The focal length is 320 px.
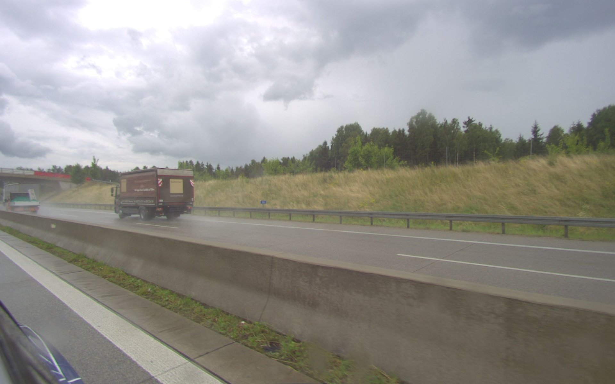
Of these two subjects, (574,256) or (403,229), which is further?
(403,229)

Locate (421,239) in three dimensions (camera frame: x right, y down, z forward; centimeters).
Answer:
(409, 162, 1102)

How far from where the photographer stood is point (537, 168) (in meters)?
18.3

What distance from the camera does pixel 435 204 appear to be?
19461 millimetres

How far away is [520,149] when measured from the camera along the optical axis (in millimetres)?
71104

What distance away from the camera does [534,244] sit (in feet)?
31.8

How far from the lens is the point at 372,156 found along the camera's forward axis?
28.5 meters

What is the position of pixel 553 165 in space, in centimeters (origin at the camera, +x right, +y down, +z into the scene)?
(1411, -138, 1796)

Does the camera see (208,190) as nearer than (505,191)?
No

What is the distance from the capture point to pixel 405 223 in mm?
17823

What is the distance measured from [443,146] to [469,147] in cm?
506

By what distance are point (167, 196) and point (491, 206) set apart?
18.2m

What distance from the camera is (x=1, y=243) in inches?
410

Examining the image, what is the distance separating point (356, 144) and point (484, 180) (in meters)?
13.0

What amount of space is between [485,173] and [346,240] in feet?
44.8

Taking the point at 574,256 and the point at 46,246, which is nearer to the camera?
the point at 574,256

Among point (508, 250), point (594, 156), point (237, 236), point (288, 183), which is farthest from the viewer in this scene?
point (288, 183)

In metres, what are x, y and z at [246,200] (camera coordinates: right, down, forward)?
(-5.50, 0.88, 31.23)

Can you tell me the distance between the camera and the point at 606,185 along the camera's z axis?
15429 mm

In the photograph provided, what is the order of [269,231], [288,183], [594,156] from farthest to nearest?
1. [288,183]
2. [594,156]
3. [269,231]

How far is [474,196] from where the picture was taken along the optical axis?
60.7ft

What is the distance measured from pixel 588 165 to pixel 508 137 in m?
73.1

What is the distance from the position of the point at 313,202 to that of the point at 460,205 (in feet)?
35.6
